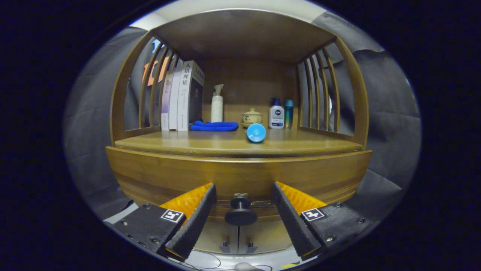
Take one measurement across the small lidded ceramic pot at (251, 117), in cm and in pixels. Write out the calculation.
Real size ≈ 7.2 cm
Edges: (242, 120), (261, 114)
Size in pixels = √((261 - 242)² + (120 - 114)²) = 20 px
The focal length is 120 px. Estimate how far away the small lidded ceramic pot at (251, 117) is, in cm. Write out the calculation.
Depth = focal length · real size / size in pixels = 120 · 7.2 / 20 = 43.2 cm
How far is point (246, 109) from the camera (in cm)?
48.6
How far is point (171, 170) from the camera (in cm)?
13.0
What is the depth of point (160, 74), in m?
0.27
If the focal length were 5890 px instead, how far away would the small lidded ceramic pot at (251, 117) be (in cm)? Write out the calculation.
Depth = focal length · real size / size in pixels = 5890 · 7.2 / 20 = 2120.4 cm
